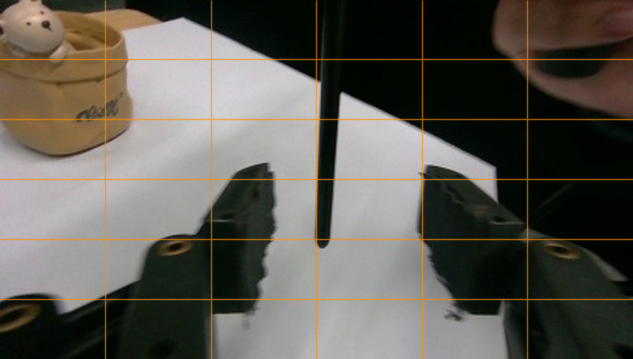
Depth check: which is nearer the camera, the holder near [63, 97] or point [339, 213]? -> the holder near [63, 97]
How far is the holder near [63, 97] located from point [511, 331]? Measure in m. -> 0.268 meters
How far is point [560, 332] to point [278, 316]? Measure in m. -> 0.169 meters
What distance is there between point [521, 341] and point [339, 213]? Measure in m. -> 0.217 meters
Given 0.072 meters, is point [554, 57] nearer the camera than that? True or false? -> false
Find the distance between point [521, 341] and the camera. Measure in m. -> 0.066 meters
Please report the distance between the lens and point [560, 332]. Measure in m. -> 0.054 meters
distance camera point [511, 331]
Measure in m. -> 0.071 meters
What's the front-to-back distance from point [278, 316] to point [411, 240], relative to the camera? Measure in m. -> 0.086 meters
